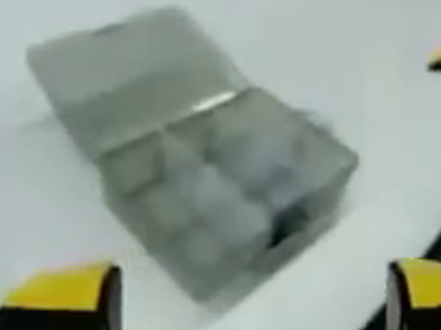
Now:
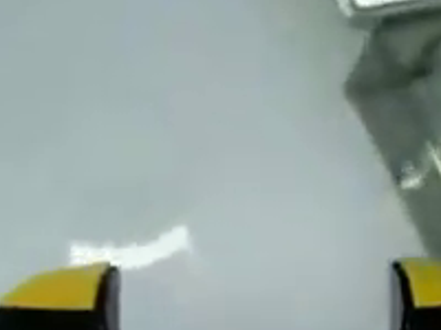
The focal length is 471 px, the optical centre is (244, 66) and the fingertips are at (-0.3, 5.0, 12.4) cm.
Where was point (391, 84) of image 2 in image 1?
[127, 196]
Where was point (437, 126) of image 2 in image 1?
[163, 219]
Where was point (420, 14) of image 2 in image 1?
[131, 145]
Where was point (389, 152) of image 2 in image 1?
[141, 240]
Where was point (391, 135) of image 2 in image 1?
[137, 227]
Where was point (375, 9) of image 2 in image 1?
[107, 149]
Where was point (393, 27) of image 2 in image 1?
[115, 158]
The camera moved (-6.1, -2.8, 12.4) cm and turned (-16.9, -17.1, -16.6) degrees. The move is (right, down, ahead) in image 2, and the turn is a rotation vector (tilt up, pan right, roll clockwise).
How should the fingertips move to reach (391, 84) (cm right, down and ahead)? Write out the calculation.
Same point in image 1: (127, 196)
Lens distortion: too large to triangulate
Depth: about 19.7 cm
Right of the camera: about 6.4 cm
Down from the camera: about 0.8 cm
Offset = (right, down, depth) - fingertips = (6.4, 0.8, 19.7) - (-0.3, 5.0, 12.4) = (6.7, -4.2, 7.3) cm
Between the fingers? no
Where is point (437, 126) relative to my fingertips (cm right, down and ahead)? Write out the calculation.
Same point in image 1: (163, 219)
Lens distortion: too large to triangulate
Depth: about 18.8 cm
Right of the camera: about 8.2 cm
Down from the camera: about 2.6 cm
Offset = (right, down, depth) - fingertips = (8.2, 2.6, 18.8) - (-0.3, 5.0, 12.4) = (8.5, -2.4, 6.4) cm
Between the fingers? no
